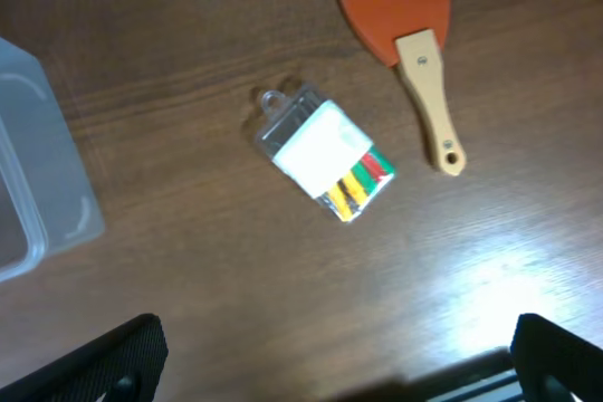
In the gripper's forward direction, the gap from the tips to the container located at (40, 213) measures 0.13 m.
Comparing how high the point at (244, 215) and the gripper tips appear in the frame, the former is higher.
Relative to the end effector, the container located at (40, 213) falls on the left.
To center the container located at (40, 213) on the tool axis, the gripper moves 0.19 m to the left and 0.03 m down.
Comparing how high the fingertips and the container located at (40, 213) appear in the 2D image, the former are lower.
